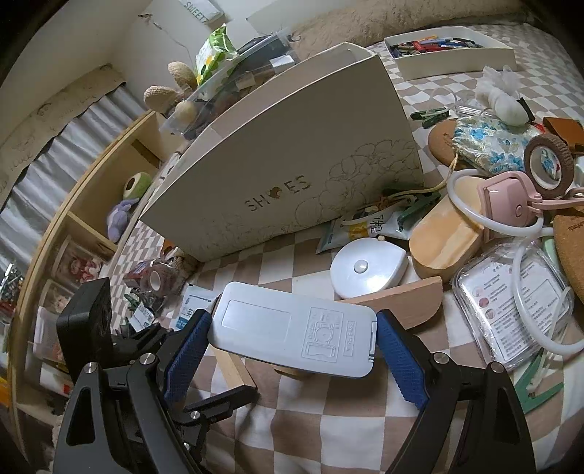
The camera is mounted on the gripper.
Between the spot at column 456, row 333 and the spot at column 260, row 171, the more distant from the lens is the spot at column 260, row 171.
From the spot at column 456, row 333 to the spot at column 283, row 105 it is 7 inches.
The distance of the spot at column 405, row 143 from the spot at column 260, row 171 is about 4 inches.
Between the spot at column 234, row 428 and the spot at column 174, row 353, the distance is 5 inches.
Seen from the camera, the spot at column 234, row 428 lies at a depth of 5 inches.
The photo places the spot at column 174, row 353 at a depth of 3 inches.
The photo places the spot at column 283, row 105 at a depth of 5 inches.
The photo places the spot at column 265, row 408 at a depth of 5 inches.
